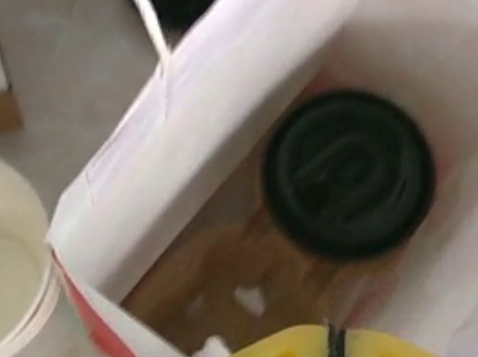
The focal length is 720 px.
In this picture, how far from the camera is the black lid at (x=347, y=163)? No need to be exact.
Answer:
I'd estimate 37 centimeters.
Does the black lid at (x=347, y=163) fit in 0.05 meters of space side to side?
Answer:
no
